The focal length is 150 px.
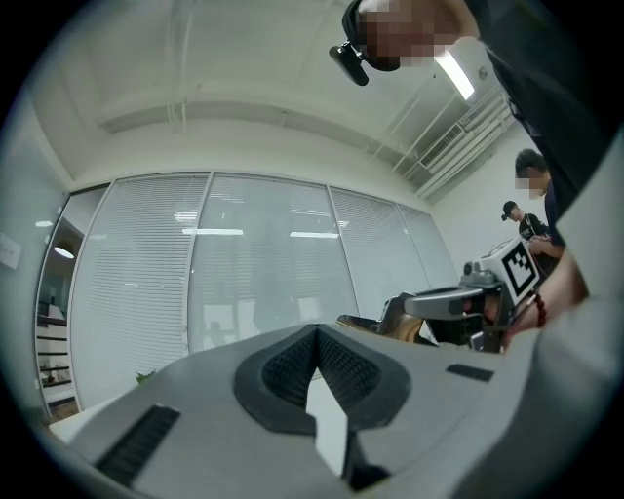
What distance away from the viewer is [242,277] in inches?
33.28

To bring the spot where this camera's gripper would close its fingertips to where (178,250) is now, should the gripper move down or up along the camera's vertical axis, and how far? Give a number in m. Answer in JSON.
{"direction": "up", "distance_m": 0.046}

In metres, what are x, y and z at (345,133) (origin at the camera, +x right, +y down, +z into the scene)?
(0.536, -1.922, 2.011)

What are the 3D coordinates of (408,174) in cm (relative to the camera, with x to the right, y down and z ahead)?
(192.8, -152.5, 249.2)

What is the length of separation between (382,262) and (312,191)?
957mm

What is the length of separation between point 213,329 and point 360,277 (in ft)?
3.474

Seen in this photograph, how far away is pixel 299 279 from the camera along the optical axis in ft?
3.165

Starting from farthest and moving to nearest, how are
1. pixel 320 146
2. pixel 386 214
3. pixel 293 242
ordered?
pixel 320 146
pixel 386 214
pixel 293 242

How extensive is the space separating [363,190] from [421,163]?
1.369 metres

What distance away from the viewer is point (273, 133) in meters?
1.675

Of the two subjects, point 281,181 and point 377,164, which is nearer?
point 281,181

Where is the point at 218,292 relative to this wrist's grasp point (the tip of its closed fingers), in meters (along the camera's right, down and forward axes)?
(-0.556, 0.198, 0.645)

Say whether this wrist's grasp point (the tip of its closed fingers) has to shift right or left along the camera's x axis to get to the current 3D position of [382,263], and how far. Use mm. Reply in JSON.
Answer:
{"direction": "right", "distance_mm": 635}

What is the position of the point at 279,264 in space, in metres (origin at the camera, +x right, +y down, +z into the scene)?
(-0.224, 0.099, 0.962)

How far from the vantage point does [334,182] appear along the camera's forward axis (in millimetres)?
1571

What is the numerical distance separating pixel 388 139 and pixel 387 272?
226.7 cm

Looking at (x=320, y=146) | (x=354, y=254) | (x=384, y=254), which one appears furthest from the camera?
(x=320, y=146)

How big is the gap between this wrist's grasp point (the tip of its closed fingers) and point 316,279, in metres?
0.905

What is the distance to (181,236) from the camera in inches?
31.10

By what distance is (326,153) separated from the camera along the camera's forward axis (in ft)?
5.992

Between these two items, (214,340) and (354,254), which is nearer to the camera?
(214,340)

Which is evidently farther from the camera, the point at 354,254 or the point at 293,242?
the point at 354,254

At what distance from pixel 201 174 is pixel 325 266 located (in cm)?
134.2

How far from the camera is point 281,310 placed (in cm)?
83.8

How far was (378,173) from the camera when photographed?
6.976 feet

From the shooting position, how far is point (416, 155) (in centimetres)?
218.5

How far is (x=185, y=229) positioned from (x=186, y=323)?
61.0 cm
